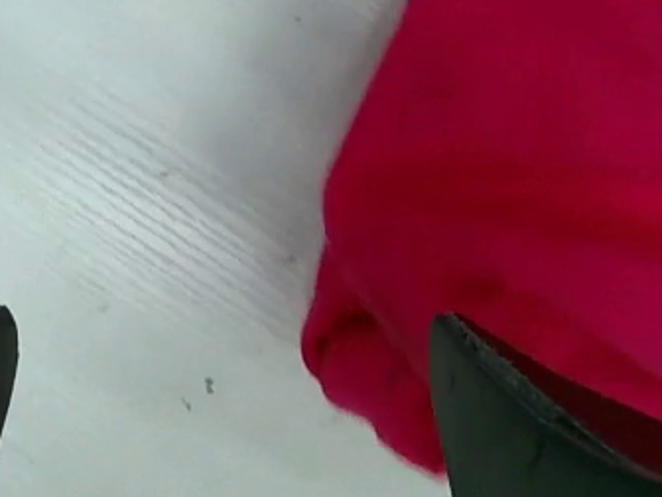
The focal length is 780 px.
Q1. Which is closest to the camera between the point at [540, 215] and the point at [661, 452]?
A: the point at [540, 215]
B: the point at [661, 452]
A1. B

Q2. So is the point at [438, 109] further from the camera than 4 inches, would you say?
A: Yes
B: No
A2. A

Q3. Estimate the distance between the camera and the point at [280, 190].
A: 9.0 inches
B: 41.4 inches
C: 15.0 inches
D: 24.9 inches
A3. A

